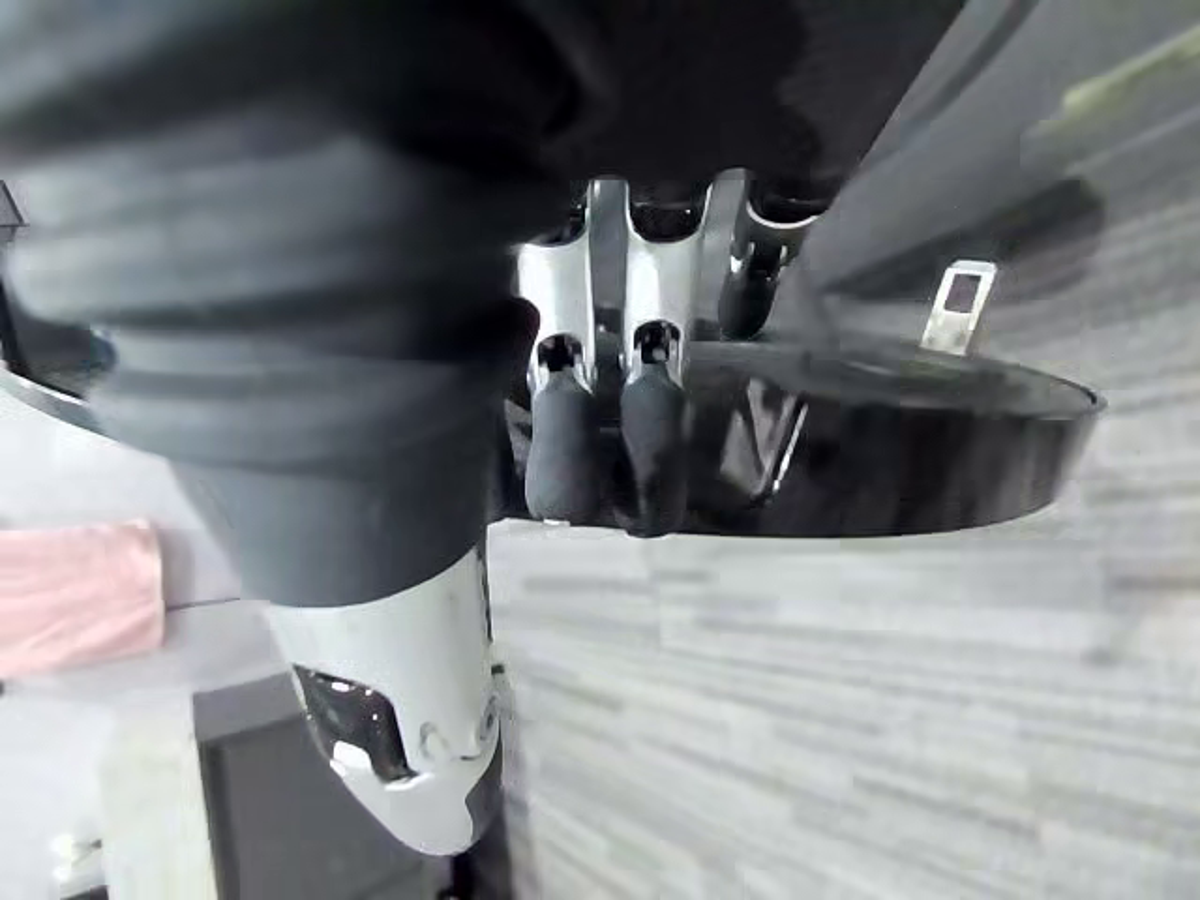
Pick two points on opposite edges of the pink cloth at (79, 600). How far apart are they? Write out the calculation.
Real size ≈ 27.5 cm
Edges: (74, 530), (84, 662)
Size in pixels = √((84 - 74)² + (662 - 530)²) = 132 px
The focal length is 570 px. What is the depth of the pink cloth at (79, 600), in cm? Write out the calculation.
Depth = focal length × real size / size in pixels = 570 × 27.5 / 132 = 118.8 cm
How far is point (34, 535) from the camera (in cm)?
114.9
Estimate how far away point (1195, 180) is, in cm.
37.7
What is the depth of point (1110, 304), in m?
0.43
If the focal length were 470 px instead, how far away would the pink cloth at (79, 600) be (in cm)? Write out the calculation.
Depth = focal length × real size / size in pixels = 470 × 27.5 / 132 = 97.9 cm
